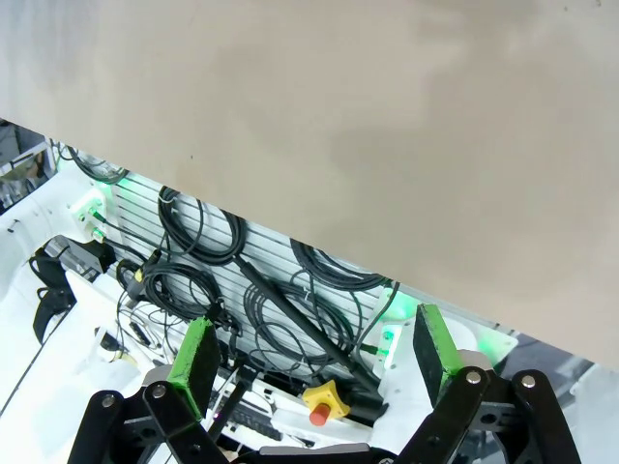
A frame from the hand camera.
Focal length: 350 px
Distance to the spot at pixel (85, 364) exceeds distance to the spot at pixel (427, 157) by how much? Answer: The spot at pixel (85, 364) is farther by 0.526 m.
Distance to the spot at pixel (9, 111) exceeds distance to the spot at pixel (556, 296) by how much? Answer: The spot at pixel (9, 111) is farther by 0.242 m.
Distance to the spot at pixel (91, 96) exceeds distance to the spot at pixel (319, 79) by how much? Answer: The spot at pixel (91, 96) is farther by 0.169 m.
How far does the spot at pixel (319, 79) sit from the spot at pixel (9, 111)? Answer: I get 0.649 m.
